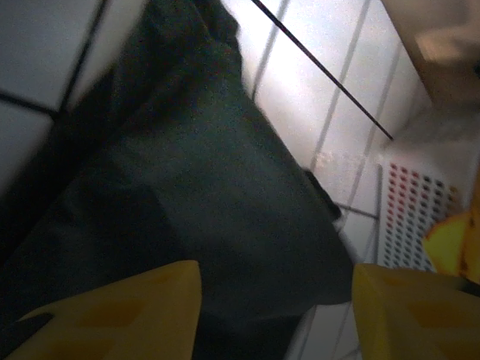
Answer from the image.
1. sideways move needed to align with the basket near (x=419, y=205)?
Around 16.1 centimetres right.
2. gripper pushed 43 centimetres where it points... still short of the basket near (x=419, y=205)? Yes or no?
no
